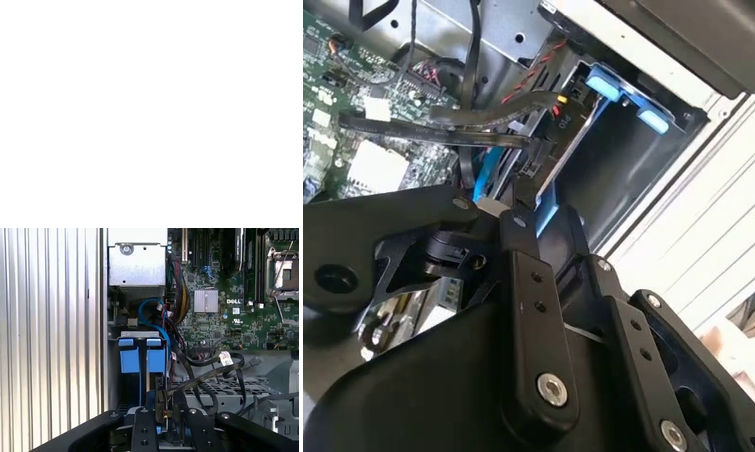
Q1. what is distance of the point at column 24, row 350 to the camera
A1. 37.0 cm

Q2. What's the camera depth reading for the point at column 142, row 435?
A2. 8.7 cm

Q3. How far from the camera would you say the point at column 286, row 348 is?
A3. 34.7 cm

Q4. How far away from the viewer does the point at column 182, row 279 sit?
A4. 26.7 cm

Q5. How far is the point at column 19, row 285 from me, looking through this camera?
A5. 36.5 cm

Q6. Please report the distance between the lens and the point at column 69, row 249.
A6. 36.3 cm

